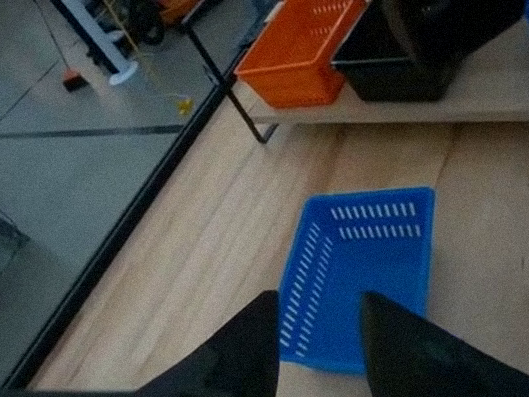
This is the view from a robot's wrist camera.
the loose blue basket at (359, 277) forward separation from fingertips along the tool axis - 25.1 cm
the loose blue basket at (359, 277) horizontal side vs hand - right
